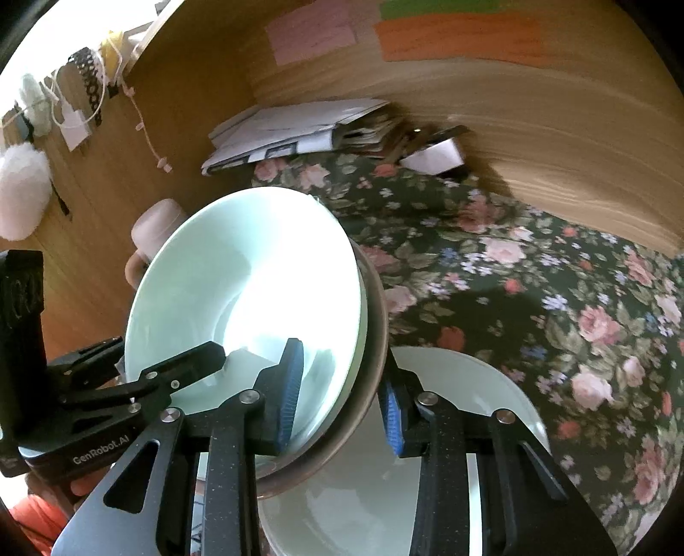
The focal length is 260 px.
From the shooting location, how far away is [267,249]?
0.154 meters

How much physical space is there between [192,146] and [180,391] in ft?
1.189

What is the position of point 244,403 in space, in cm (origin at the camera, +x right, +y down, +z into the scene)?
(-2.8, 3.7, 7.2)

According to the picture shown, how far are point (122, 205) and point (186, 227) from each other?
0.796 ft

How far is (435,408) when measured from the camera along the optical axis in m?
0.071

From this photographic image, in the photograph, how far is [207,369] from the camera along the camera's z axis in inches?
5.37

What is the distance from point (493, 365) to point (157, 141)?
47.9cm

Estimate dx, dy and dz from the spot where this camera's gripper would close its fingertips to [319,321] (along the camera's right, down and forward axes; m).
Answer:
(-0.009, -0.018, 0.001)

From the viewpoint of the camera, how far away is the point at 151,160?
0.278m

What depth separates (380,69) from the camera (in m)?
0.261

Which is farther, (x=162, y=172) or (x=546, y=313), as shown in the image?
(x=162, y=172)

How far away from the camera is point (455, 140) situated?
25.2 centimetres

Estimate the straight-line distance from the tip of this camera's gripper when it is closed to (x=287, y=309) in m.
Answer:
0.039

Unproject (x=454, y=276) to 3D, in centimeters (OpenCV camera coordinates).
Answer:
(12.2, -0.8, 24.9)

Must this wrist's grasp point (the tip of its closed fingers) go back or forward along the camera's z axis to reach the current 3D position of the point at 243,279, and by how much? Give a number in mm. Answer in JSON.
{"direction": "forward", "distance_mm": 36}

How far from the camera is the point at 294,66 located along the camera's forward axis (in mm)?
306

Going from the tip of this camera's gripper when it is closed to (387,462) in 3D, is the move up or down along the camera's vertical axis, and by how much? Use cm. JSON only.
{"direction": "down", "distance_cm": 9.1}

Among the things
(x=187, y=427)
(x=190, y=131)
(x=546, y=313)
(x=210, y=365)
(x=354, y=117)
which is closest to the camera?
(x=187, y=427)

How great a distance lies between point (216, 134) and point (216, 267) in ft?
1.058

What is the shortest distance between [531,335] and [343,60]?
1.319ft

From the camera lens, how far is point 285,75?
32.6cm

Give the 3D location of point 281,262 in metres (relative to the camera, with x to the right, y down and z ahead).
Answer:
(-0.031, -0.013, 0.152)

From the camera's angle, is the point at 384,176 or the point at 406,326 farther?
the point at 384,176

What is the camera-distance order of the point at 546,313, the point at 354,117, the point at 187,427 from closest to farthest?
1. the point at 187,427
2. the point at 546,313
3. the point at 354,117

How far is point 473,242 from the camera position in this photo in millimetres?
269

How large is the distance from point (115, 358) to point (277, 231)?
5.78 inches
